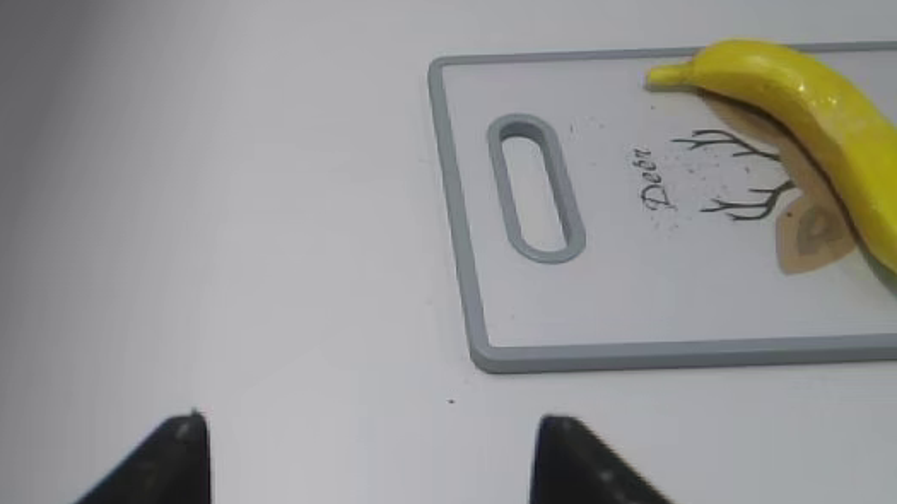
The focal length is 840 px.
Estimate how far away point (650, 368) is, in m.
0.395
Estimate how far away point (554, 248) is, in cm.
43.5
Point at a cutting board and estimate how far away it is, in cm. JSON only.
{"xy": [636, 228], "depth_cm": 44.1}
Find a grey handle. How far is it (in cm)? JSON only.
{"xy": [508, 127], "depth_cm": 49.3}
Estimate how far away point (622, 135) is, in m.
0.486
